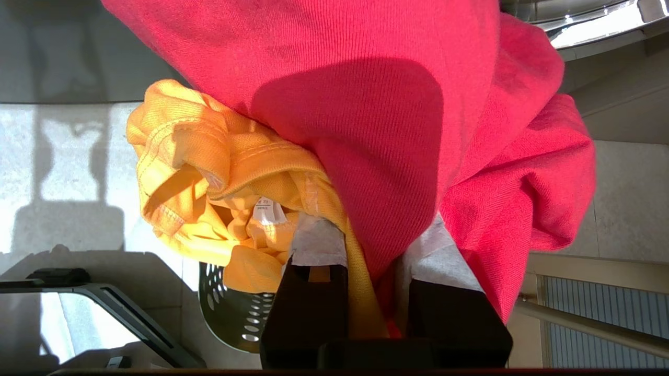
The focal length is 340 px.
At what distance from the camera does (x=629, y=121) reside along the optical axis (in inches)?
29.47

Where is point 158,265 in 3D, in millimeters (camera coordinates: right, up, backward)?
(-344, -150, -650)

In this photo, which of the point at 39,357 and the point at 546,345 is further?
the point at 546,345

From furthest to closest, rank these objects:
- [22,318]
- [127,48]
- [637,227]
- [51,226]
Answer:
[637,227], [51,226], [127,48], [22,318]

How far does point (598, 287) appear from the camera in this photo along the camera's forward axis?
56.8 centimetres

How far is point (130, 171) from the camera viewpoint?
666mm

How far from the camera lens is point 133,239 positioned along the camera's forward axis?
64.6 centimetres

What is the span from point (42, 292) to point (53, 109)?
427 mm

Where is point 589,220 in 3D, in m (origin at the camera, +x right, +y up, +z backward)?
(0.684, -0.087, -0.902)

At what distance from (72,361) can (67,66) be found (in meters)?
0.426

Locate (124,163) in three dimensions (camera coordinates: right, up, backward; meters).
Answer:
(-0.418, 0.049, -0.663)

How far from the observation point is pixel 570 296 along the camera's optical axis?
0.621m

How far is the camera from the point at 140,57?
1.712 ft

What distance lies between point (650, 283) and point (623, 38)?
35.0 centimetres

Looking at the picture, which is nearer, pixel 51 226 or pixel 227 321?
pixel 227 321

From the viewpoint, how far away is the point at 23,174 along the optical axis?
2.043 feet

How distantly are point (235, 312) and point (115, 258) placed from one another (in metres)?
0.371

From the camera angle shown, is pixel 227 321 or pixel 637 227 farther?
pixel 637 227

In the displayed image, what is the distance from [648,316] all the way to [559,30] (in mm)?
436

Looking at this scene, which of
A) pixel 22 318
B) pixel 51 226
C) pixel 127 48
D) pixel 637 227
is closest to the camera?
pixel 22 318

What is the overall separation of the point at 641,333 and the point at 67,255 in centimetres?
92.5

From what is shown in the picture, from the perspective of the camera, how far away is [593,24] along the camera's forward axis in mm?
409

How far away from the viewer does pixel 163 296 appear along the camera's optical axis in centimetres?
64.4
